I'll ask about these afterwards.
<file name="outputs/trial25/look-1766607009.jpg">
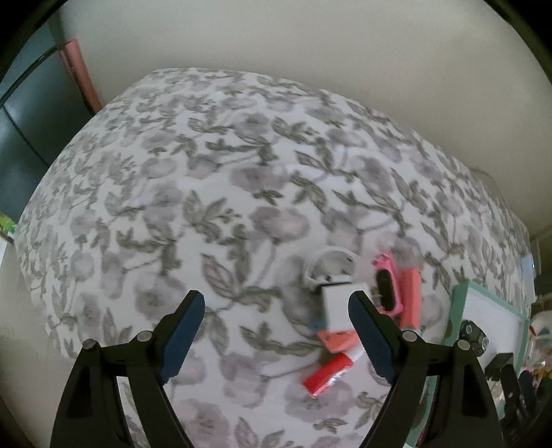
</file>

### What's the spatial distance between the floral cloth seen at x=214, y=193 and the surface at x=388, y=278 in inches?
In the real scene, the floral cloth seen at x=214, y=193 and the surface at x=388, y=278 are separated by 8.8 inches, point to point.

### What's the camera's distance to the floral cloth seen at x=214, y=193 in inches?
The range from the camera to the floral cloth seen at x=214, y=193 is 10.2 inches.

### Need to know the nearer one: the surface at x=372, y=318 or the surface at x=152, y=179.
Of the surface at x=372, y=318 and the surface at x=152, y=179, the shallower in depth is the surface at x=372, y=318.

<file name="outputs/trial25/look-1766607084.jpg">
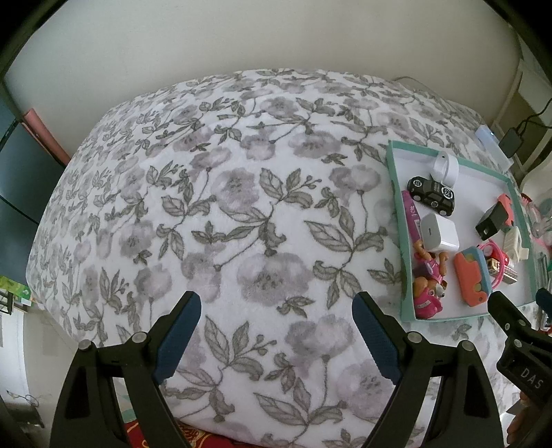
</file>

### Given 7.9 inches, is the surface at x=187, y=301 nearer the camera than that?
yes

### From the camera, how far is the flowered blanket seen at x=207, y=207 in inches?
The z-distance from the camera to the flowered blanket seen at x=207, y=207 is 10.4 inches.

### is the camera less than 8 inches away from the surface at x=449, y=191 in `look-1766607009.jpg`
no

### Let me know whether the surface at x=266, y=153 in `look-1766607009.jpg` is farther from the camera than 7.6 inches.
yes

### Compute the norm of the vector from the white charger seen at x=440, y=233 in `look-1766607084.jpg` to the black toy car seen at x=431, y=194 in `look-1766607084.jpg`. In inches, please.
Between the white charger seen at x=440, y=233 in `look-1766607084.jpg` and the black toy car seen at x=431, y=194 in `look-1766607084.jpg`, the distance is 2.5 inches.

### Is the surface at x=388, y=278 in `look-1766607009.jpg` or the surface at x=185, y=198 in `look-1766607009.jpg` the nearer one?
Between the surface at x=388, y=278 in `look-1766607009.jpg` and the surface at x=185, y=198 in `look-1766607009.jpg`, the one more in the foreground is the surface at x=388, y=278 in `look-1766607009.jpg`.

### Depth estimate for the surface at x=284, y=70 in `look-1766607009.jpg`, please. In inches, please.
In camera coordinates, the surface at x=284, y=70 in `look-1766607009.jpg` has a depth of 15.1 inches.

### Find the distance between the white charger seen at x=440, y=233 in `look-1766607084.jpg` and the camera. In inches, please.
In camera coordinates, the white charger seen at x=440, y=233 in `look-1766607084.jpg` has a depth of 6.7 inches.

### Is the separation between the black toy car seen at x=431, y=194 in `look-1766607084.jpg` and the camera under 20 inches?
yes

